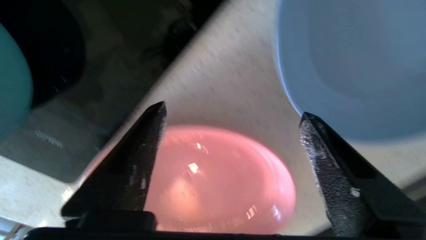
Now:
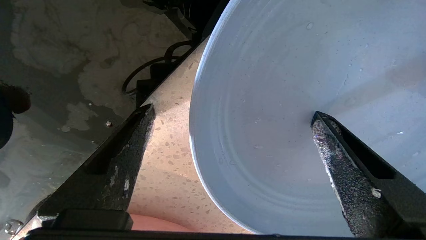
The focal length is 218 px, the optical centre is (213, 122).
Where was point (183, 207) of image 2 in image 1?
[237, 119]
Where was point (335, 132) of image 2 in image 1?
on the gripper
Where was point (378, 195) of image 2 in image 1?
on the gripper
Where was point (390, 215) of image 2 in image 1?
on the gripper
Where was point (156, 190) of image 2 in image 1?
[215, 100]
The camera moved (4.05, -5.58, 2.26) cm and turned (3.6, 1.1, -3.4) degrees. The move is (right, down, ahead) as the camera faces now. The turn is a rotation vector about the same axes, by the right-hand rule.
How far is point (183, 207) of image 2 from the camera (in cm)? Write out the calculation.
Match in image 1: (237, 119)
Lens distortion: small
With the camera's turn undone = (237, 119) rotated by (-3.6, -1.1, 3.4) degrees = (233, 134)
Disparity in y = 134 - 207 = -73 px
Pixels from centre = 134 - 122 = 12 px
Depth = (focal length * move down - pixels from centre * move ahead) / disparity = (218 * (-5.58) - 12 * 2.26) / (-73) = (-1216.44 - 27.12) / (-73) = -1243.56 / (-73) = 17.0 cm
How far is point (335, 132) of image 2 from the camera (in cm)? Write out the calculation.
Match in image 1: it moves with the camera, so can't triangulate
Estimated depth ≈ 9.6 cm
